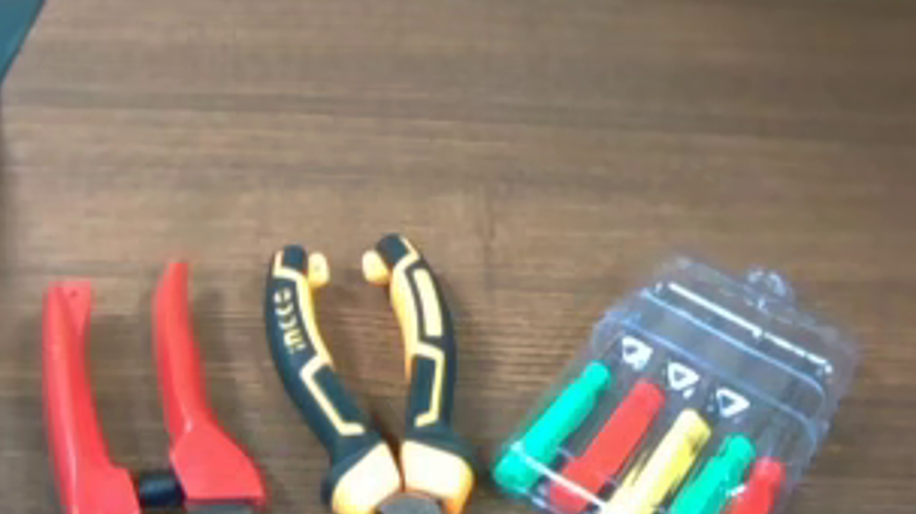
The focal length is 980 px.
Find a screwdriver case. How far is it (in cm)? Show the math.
Pixel: (654, 458)
Opposite edges: (584, 345), (796, 486)
Size in the image = √((796 − 584)² + (486 − 345)²) = 255 px
Actual size ≈ 7.3 cm
Distance = focal length × actual size / size in the image = 980 × 7.3 / 255 = 28.1 cm
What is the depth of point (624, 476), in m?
0.273
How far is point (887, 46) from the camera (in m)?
0.481
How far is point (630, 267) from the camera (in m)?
0.354
